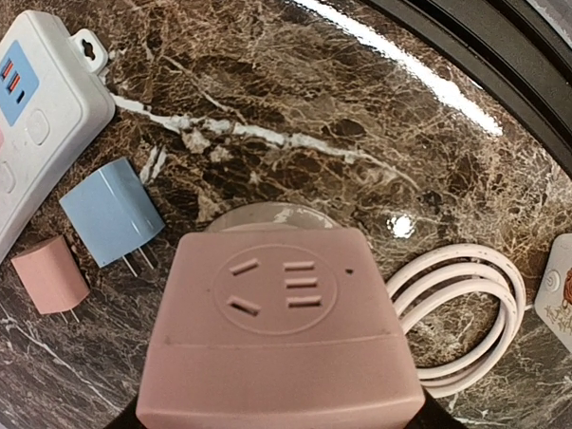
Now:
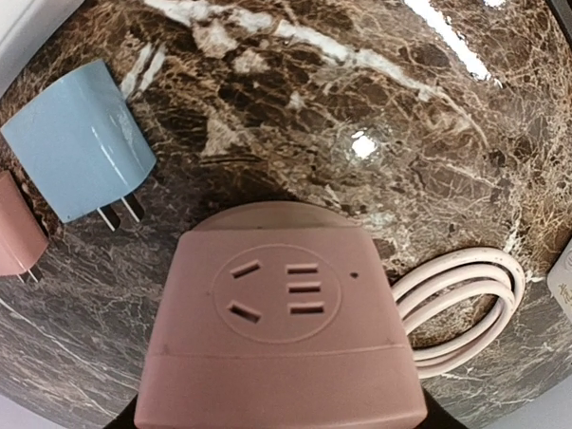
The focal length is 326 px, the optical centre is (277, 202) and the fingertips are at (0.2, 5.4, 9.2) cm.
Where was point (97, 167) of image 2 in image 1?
[122, 226]
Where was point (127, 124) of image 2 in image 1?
[142, 198]
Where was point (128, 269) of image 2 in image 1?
[150, 314]
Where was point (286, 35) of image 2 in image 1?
[241, 133]
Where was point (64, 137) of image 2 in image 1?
[101, 206]
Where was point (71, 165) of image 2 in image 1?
[105, 225]
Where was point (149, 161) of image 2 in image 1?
[159, 225]
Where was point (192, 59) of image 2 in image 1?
[183, 155]
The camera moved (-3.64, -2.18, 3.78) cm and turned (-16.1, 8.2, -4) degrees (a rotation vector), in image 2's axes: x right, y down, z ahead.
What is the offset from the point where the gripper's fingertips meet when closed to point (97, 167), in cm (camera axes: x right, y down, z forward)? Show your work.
Match in image 1: (122, 226)
Lens distortion: too large to triangulate
Depth by eye ≈ 8.9 cm
Right of the camera ≈ -5.5 cm
Down from the camera ≈ -1.1 cm
Offset = (right, down, depth) − fingertips = (-5.5, -1.1, 8.9) − (0.2, 5.4, 9.2) = (-5.7, -6.5, -0.3) cm
Would closing now pinch that exact spot? no
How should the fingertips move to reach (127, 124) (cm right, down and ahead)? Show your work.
Match in image 1: (142, 198)
Lens distortion: large, but it has little effect on this depth
Corrected for the turn = (142, 198) rotated by (16.1, -8.2, 4) degrees = (79, 87)
Disparity in x = 79 − 127 = -48 px
Pixels from centre = 79 − 277 = -198 px
Depth = (focal length × move right − pixels from centre × move ahead) / disparity = (326 × (-3.64) − (-198) × 3.78) / (-48) = (-1186.64 − (-748.44)) / (-48) = -438.2 / (-48) = 9.1 cm
Right of the camera ≈ -4.6 cm
Down from the camera ≈ -2.4 cm
Offset = (right, down, depth) − fingertips = (-4.6, -2.4, 9.1) − (0.2, 5.4, 9.2) = (-4.8, -7.8, -0.1) cm
Would closing now pinch that exact spot? no
